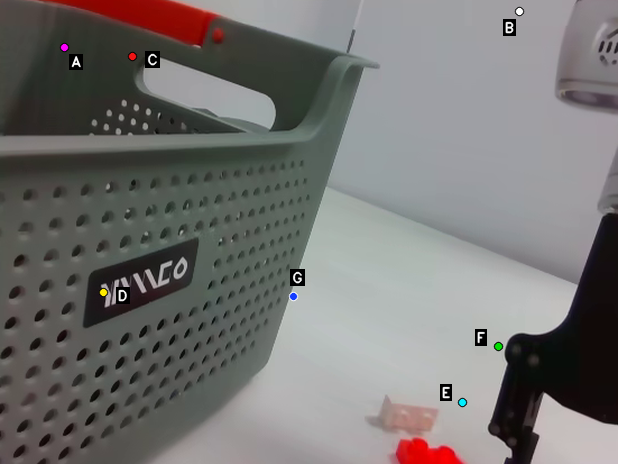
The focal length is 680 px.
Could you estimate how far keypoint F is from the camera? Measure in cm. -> I'd estimate 56 cm.
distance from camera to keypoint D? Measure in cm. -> Maybe 23 cm.
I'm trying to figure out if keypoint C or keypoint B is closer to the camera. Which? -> Keypoint C is closer.
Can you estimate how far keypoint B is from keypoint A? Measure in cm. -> I get 54 cm.
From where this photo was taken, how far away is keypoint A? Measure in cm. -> The depth is 47 cm.
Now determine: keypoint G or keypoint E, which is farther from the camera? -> Looks like keypoint G.
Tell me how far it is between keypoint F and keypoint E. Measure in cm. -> Roughly 12 cm in a straight line.
